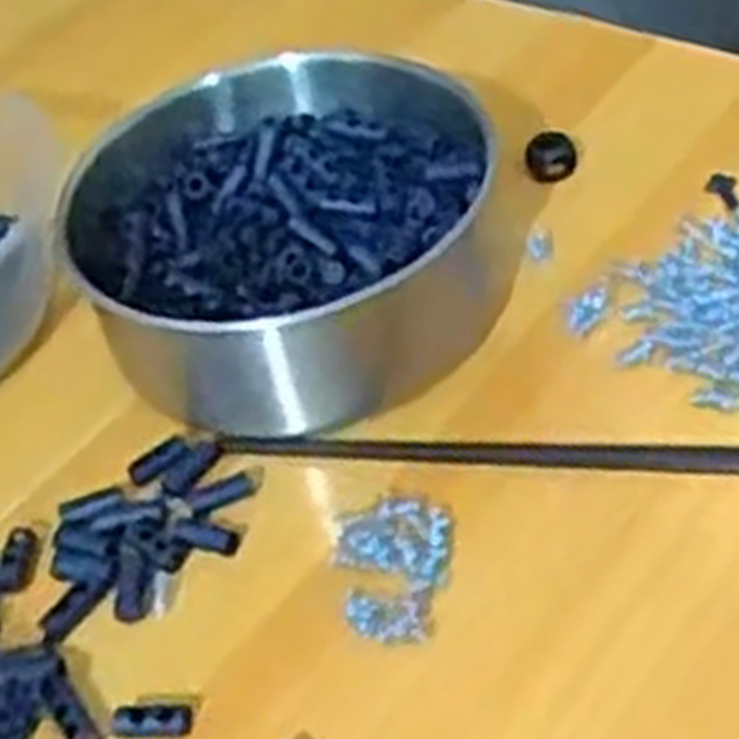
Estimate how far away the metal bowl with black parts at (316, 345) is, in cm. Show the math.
Edge pixels: (61, 243), (520, 243)
Actual size ≈ 14.2 cm
Size in the image = 520 − 61 = 459 px
Focal length ≈ 1620 px
Distance from the camera = focal length × actual size ÷ size in the image = 1620 × 14.2 ÷ 459 = 50.1 cm
